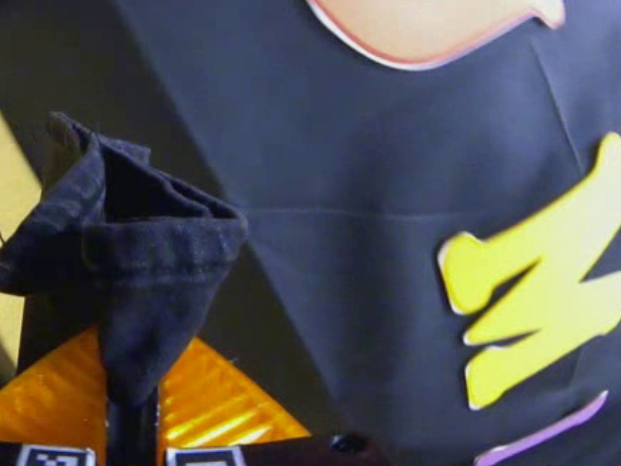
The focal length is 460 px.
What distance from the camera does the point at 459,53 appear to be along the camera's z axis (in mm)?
422

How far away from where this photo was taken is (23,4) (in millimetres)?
320

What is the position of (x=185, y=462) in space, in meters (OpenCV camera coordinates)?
(-0.017, 0.048, 0.071)

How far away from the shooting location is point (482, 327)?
0.550 m

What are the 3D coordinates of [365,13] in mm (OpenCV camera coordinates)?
(66, -224, 385)

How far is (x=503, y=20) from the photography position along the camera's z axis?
0.420m

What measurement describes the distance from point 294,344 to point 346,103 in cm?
29.5

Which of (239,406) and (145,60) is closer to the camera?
(239,406)

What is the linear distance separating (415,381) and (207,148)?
420mm

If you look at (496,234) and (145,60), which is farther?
(496,234)

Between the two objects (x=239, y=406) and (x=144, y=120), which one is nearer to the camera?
(x=239, y=406)

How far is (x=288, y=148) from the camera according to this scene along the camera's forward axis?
1.379 feet

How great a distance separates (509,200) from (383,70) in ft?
0.733

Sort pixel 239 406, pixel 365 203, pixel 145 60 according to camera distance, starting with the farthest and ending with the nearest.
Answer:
pixel 365 203
pixel 145 60
pixel 239 406

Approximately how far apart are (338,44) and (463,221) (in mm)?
249

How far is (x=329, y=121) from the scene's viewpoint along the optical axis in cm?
41.9

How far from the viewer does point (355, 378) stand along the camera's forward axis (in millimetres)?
542

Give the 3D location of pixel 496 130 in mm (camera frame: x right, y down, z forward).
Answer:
(210, -109, 462)

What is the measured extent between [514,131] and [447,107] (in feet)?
0.317

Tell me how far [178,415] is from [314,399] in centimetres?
50.4

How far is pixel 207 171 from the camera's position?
41.2cm

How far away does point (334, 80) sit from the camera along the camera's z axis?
40.5cm

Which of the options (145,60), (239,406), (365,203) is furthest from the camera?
(365,203)
